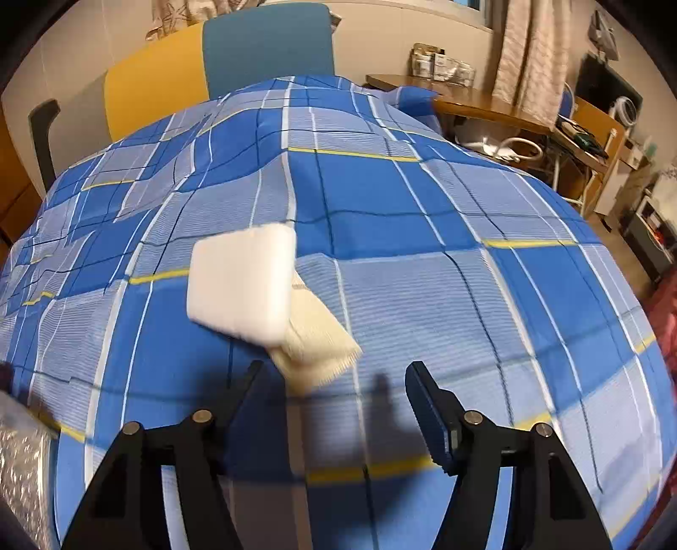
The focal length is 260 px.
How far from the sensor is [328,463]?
0.400 ft

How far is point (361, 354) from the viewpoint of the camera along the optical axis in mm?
158

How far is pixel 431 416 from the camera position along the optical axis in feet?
0.265

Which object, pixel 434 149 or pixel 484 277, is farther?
pixel 434 149

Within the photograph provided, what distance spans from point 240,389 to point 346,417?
0.072 metres

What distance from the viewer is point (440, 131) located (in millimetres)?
518

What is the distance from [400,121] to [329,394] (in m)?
0.511

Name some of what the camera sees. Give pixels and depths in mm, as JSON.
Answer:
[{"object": "wooden desk", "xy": [487, 105], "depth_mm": 534}]

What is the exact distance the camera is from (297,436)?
0.131 metres

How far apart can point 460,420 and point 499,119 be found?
806mm

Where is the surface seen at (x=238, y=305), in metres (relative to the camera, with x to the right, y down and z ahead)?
(-0.050, 0.005, 0.127)

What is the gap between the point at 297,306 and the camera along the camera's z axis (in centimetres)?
14.7

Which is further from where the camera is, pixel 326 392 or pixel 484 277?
pixel 484 277

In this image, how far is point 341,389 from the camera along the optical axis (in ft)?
0.480

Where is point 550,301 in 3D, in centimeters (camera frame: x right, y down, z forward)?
(18.9, 0.5, 17.3)

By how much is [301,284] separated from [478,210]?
0.673 feet

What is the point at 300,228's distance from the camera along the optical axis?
0.734ft
